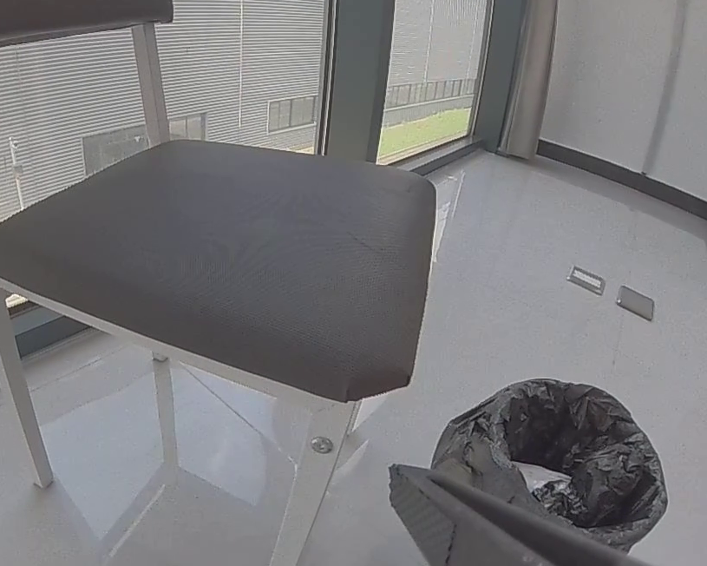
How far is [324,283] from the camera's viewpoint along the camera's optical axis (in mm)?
320

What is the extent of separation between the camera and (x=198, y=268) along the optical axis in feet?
1.003

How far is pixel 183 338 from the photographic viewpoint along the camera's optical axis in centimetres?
27.5

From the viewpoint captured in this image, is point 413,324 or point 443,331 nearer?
point 413,324

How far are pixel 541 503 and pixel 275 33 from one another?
1.100 metres

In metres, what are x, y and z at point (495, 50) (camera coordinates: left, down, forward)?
(-0.828, -1.185, 2.326)

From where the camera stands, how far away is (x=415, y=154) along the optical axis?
203.3 centimetres

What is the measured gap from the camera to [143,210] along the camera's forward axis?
0.367 metres

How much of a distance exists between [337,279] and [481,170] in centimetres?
205.1

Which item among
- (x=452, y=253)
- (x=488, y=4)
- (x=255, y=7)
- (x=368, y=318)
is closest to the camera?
(x=368, y=318)

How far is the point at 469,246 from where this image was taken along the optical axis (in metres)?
1.457

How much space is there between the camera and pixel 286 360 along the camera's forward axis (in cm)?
26.5

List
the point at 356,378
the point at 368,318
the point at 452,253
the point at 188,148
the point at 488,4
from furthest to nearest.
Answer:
the point at 488,4 > the point at 452,253 > the point at 188,148 > the point at 368,318 > the point at 356,378

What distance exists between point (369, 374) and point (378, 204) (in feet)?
0.765

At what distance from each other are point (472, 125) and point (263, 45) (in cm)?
175.8

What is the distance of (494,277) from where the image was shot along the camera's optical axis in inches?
52.11

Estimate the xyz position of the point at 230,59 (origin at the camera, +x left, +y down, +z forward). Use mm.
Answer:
(257, -526, 958)

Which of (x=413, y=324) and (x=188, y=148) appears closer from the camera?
(x=413, y=324)

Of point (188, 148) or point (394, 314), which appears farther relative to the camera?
point (188, 148)

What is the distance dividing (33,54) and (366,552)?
92.8 centimetres

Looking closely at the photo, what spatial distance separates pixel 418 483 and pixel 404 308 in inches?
9.03

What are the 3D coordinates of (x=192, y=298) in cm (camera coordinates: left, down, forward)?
(10.2, 1.1, 27.9)

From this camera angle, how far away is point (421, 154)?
2071 millimetres
